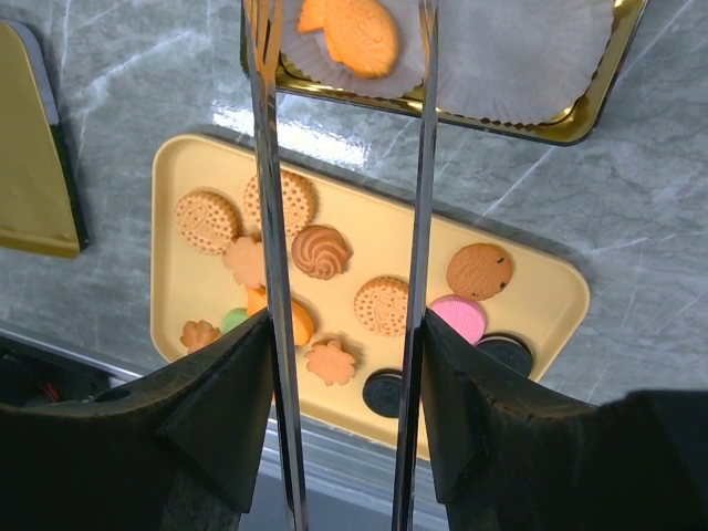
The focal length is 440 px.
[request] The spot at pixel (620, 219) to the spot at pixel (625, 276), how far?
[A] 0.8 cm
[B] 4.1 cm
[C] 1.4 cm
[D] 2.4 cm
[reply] [B] 4.1 cm
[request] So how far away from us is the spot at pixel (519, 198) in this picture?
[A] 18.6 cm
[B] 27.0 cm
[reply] [B] 27.0 cm
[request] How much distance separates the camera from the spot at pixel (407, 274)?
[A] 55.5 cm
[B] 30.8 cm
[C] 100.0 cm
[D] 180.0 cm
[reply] [B] 30.8 cm
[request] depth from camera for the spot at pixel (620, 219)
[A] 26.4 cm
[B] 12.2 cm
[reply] [A] 26.4 cm
